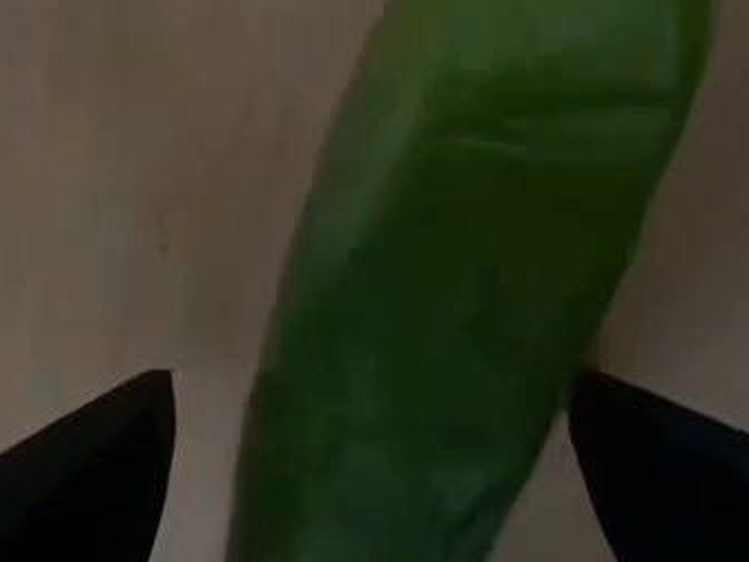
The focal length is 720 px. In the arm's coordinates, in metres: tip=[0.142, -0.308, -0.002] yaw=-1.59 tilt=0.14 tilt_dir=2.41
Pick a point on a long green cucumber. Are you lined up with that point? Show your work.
Long green cucumber: at (480, 275)
Where the gripper would land: (383, 406)
Offset right in the image ~ 0.013 m
Offset up in the image ~ 0.022 m
Image right, in the arm's axes = (cos(yaw), sin(yaw)) = (cos(-1.59), sin(-1.59)) = (-0.019, -1.000)
Image up, in the arm's axes = (-sin(yaw), cos(yaw)) = (1.000, -0.019)
Move = offset right * image right + offset up * image up = 0.013 * (-0.019, -1.000) + 0.022 * (1.000, -0.019) = (0.022, -0.013) m
Target = tip + move = (0.142, -0.308) + (0.022, -0.013) = (0.164, -0.321) m
Length of the move = sqrt(0.022**2 + (-0.013)**2) = 0.026 m
Lined up (within 0.02 m)? 0.026 >= 0.02, so no
